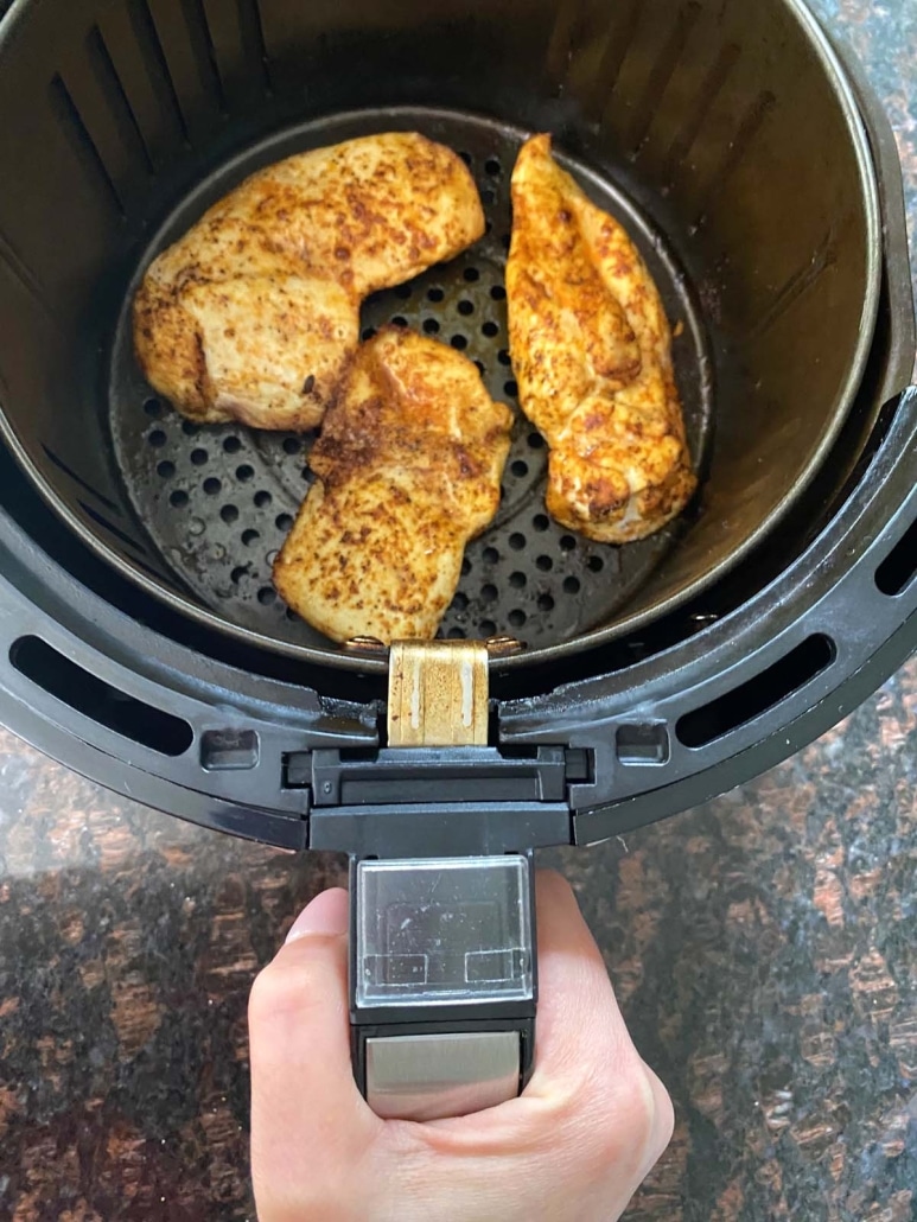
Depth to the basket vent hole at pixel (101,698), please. 0.326 meters
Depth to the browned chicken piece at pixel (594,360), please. 0.450 meters
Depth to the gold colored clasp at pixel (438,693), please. 0.310 meters
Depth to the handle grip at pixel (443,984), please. 0.290 meters
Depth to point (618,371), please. 0.451 meters
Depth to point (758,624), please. 0.321 meters
